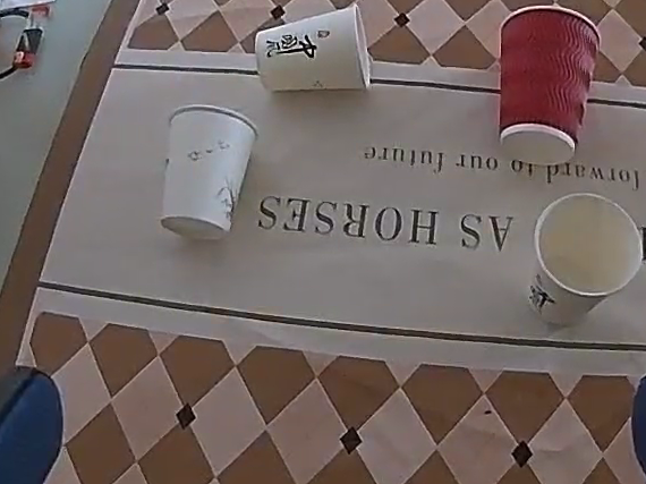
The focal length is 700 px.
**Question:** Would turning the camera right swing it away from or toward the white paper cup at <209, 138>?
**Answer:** away from

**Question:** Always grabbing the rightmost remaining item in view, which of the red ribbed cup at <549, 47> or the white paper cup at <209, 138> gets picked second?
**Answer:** the white paper cup

